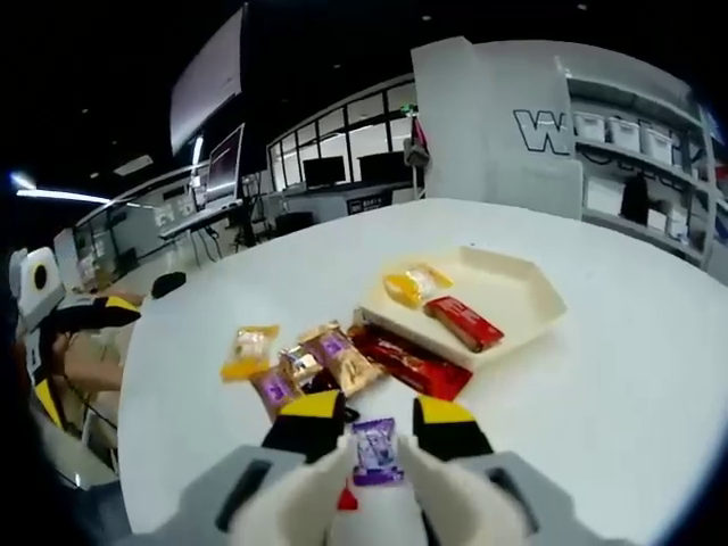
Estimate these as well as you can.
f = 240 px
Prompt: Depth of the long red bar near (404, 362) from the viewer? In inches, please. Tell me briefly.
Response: Close to 6.6 inches.

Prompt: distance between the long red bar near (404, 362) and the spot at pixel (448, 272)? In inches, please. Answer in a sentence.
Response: It's about 7.0 inches.

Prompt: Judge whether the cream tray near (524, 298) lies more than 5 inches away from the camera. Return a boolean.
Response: True

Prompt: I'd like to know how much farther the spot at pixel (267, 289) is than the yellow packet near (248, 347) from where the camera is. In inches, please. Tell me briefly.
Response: by 5.7 inches

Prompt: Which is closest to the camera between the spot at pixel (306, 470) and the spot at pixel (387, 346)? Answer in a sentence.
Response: It looks like the spot at pixel (306, 470) is nearer.

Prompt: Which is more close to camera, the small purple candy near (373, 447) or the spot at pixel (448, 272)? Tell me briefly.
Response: The small purple candy near (373, 447), I think.

